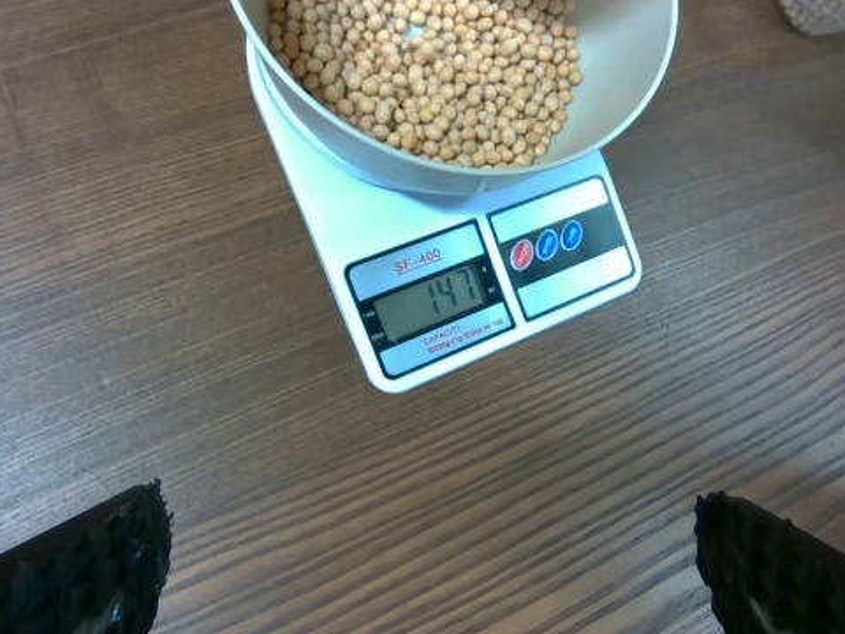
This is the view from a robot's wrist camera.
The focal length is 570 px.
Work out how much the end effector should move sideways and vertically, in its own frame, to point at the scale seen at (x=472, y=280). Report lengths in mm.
12 millimetres to the right; 30 millimetres down.

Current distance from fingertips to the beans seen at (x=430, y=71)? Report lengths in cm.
Approx. 20.2 centimetres.

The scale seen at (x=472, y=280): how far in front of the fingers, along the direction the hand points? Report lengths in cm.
Approx. 17.9 centimetres.

